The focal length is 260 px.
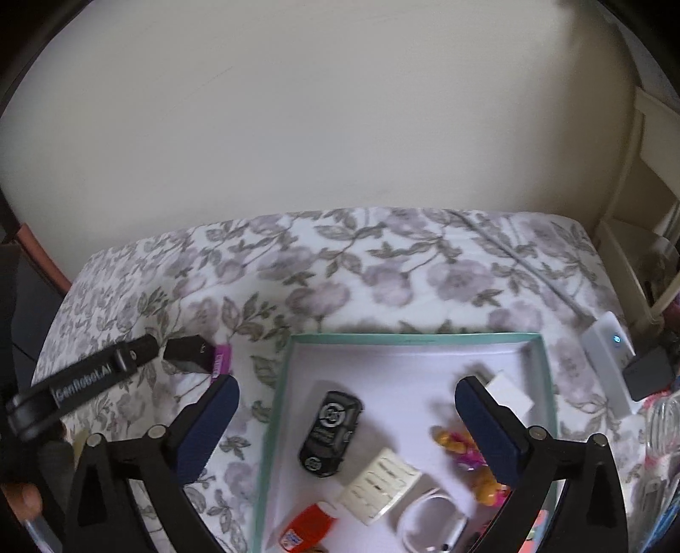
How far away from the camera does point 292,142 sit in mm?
314

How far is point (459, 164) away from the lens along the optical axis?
1.000 feet

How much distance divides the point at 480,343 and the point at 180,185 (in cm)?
52.3

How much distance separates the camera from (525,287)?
24.7cm

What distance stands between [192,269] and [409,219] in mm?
334

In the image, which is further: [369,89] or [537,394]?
[369,89]

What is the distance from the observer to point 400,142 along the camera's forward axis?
29.8 cm

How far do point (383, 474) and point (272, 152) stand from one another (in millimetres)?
399

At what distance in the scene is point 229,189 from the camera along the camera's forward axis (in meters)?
0.382

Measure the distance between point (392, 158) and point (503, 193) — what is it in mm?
179

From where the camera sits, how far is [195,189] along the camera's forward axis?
38.7cm

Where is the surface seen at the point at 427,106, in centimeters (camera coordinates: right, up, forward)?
(10.4, 24.2, 25.1)

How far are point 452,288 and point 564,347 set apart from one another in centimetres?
14.5

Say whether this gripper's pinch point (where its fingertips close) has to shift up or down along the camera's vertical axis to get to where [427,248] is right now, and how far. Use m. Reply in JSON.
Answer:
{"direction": "up", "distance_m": 0.099}

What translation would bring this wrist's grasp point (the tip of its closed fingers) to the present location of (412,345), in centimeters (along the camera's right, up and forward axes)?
(5.7, -0.3, 9.1)

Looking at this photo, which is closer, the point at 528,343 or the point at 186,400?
the point at 528,343

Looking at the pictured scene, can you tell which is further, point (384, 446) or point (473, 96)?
point (473, 96)

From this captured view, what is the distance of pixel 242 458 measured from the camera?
19.6cm

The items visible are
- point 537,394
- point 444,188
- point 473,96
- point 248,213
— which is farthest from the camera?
point 248,213

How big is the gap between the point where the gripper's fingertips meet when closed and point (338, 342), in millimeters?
101

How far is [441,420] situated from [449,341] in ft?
0.222

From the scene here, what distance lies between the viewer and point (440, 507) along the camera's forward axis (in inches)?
5.76

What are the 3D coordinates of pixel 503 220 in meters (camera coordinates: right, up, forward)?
(0.224, 0.112, 0.310)

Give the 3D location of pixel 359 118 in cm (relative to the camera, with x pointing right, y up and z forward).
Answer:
(1.8, 23.4, 27.9)

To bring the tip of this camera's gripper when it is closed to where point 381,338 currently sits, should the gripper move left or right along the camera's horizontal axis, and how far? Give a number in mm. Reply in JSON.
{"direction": "right", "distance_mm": 29}

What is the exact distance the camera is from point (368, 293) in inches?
10.93

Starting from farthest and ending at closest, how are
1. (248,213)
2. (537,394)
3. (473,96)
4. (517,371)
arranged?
(248,213) → (473,96) → (517,371) → (537,394)
